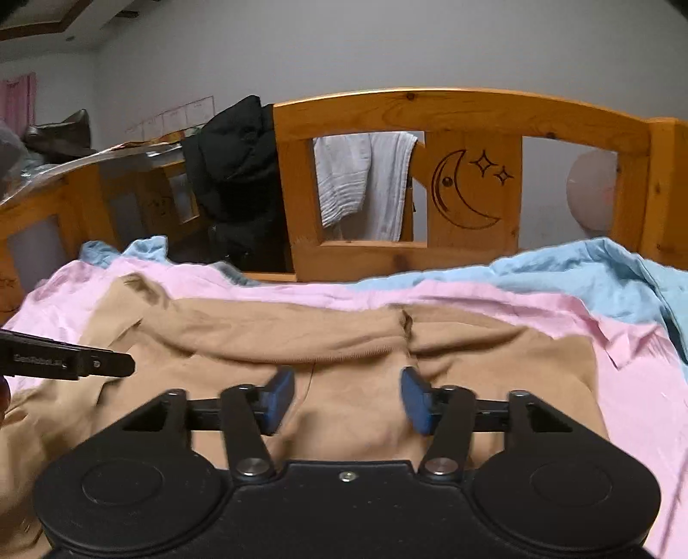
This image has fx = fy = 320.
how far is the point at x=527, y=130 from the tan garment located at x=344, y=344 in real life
around 31.3 centimeters

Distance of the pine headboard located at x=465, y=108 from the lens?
around 30.1 centimeters

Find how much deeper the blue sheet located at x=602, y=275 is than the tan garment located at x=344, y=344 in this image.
around 8.2 centimeters

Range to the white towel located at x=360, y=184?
around 76.1 centimeters

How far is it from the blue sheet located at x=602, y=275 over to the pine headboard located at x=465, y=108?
around 25.6 centimeters

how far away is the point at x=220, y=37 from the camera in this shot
around 165.8 centimeters

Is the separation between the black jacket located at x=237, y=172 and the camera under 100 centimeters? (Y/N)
Y

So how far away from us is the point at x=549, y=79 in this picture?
around 126.6 centimeters

